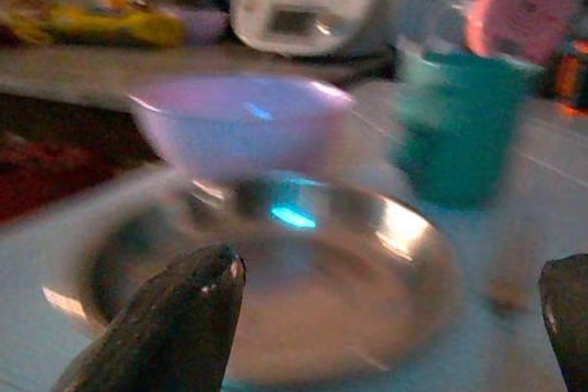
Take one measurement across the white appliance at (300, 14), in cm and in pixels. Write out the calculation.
Actual size ~ 29.7 cm
Opposite edges: (232, 14), (391, 14)
Apparent size = 391 - 232 = 159 px
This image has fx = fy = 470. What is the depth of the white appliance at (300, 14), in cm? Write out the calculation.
Depth = focal length * actual size / apparent size = 470 * 29.7 / 159 = 87.8 cm
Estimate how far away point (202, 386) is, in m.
0.077
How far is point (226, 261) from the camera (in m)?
0.093
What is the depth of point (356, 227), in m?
0.248
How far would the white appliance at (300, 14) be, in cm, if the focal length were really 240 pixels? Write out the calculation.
Depth = focal length * actual size / apparent size = 240 * 29.7 / 159 = 44.8 cm
